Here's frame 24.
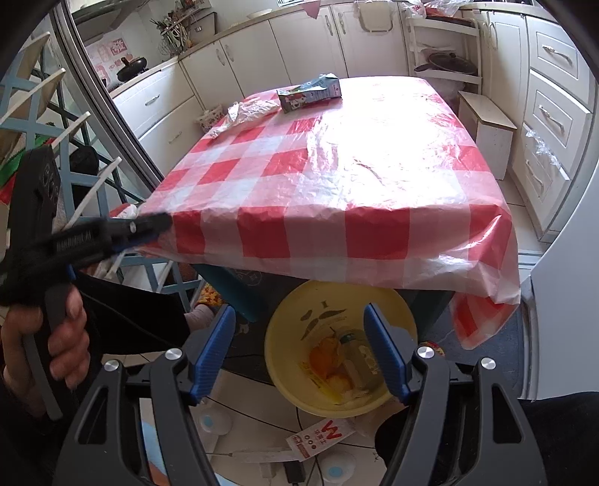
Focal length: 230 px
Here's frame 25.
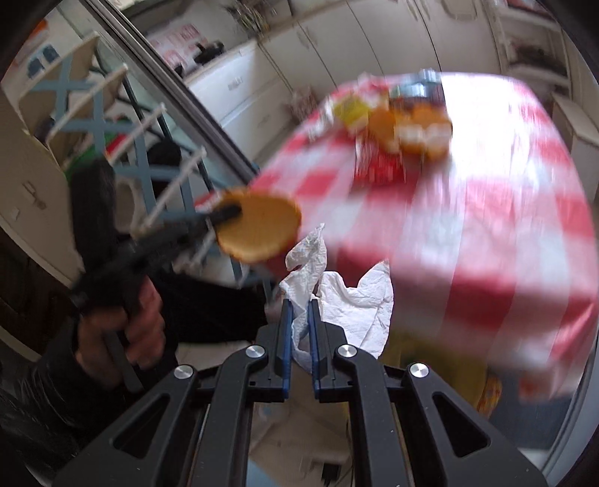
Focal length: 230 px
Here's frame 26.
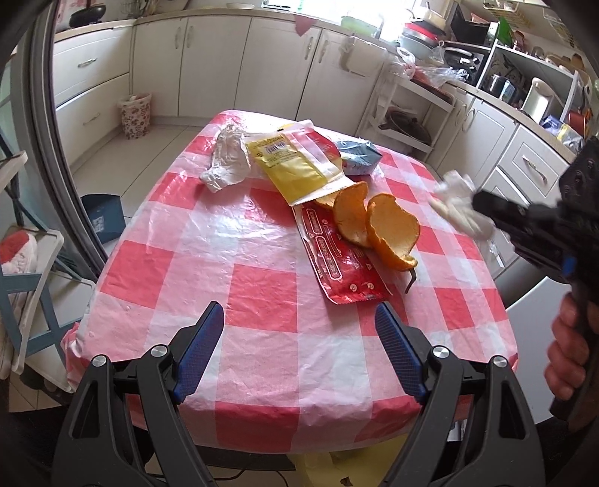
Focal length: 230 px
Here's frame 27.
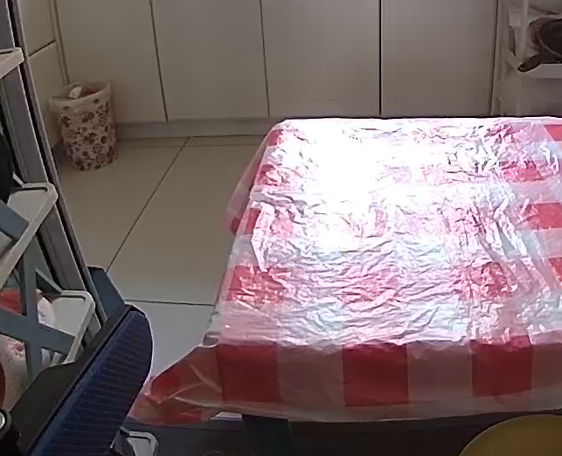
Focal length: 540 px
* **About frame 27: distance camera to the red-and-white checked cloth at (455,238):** 58 cm.
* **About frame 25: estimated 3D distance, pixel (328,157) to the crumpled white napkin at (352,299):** 26 cm.
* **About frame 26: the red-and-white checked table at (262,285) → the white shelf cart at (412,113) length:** 135 cm.
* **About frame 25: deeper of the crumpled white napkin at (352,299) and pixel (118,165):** Pixel (118,165).
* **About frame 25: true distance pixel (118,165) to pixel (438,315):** 58 cm.
